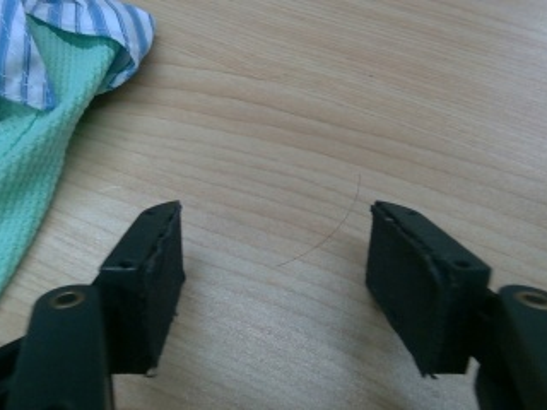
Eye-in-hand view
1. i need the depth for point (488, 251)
11.7 cm
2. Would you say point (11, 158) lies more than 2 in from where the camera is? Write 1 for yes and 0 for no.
1
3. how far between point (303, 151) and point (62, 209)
8.3 cm
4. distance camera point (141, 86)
14.5 cm
